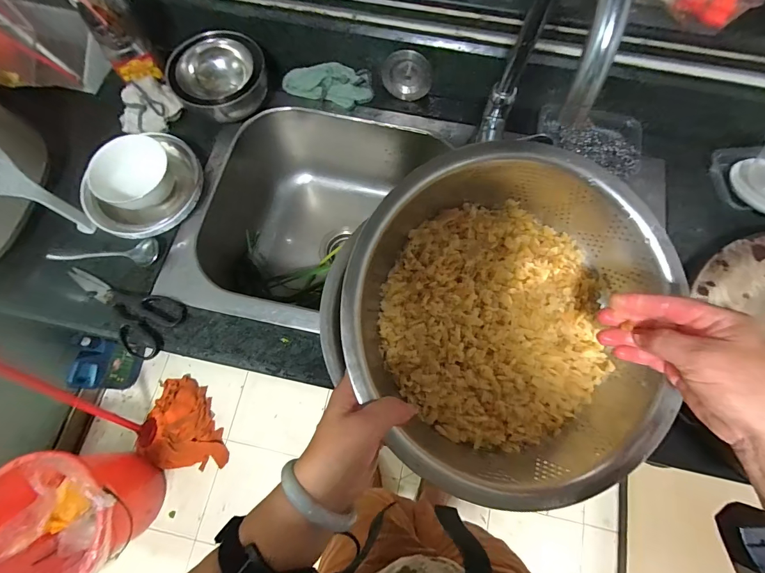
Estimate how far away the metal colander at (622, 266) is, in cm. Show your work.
Endpoints: (513, 140), (513, 511)
Physical span ≈ 36.7 cm
Span in pixels = 511 - 140 = 371 px
Focal length ≈ 360 px
Depth = focal length × physical span / span in pixels = 360 × 36.7 / 371 = 35.6 cm
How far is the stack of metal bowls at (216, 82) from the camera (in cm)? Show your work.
Endpoints: (165, 75), (267, 75)
Physical span ≈ 17.1 cm
Span in pixels = 267 - 165 = 102 px
Depth = focal length × physical span / span in pixels = 360 × 17.1 / 102 = 60.4 cm
